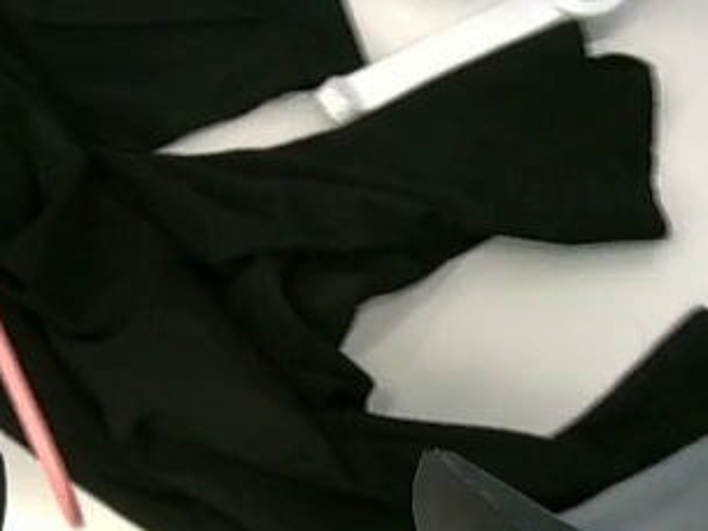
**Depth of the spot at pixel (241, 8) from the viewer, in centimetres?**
61.1 cm

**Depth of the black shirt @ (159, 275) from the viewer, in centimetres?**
46.9 cm

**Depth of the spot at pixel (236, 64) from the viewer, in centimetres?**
59.1 cm

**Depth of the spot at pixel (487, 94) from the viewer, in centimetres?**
56.9 cm

